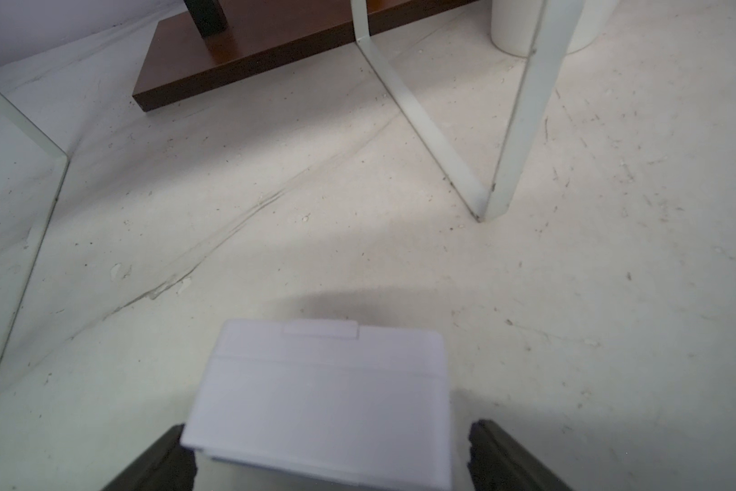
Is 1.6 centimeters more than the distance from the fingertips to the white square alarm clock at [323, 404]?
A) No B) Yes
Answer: A) No
